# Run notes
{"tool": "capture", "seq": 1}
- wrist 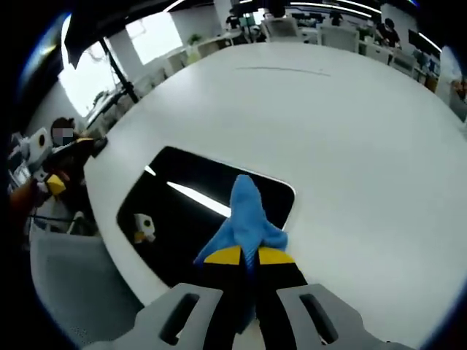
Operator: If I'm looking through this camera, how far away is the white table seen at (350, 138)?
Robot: 17.5 cm
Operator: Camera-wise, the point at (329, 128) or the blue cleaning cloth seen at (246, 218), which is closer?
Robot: The blue cleaning cloth seen at (246, 218)
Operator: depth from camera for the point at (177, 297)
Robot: 4.7 cm
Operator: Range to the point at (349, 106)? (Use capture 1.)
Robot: 21.4 cm
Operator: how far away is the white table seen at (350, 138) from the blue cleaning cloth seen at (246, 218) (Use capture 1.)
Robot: 18.7 cm
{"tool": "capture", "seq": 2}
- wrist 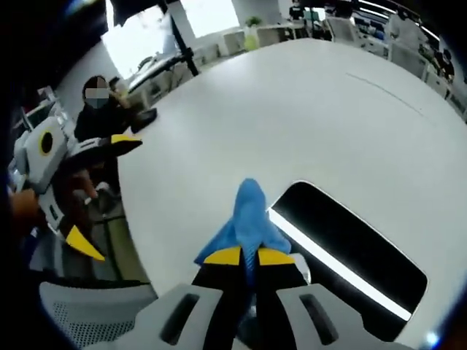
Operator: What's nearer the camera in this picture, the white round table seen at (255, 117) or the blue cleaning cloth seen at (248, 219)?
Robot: The blue cleaning cloth
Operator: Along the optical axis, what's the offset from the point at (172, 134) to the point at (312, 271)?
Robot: -17.5 cm
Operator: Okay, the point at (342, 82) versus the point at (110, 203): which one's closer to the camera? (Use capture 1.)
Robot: The point at (110, 203)
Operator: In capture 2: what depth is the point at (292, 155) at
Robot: 18.0 cm
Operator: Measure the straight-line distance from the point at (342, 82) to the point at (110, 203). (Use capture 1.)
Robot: 58.7 cm
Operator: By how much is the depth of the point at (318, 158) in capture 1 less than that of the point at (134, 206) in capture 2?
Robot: 3.8 cm
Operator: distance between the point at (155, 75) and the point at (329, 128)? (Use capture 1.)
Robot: 460.7 cm
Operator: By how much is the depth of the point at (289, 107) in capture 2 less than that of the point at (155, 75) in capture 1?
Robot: 279.3 cm
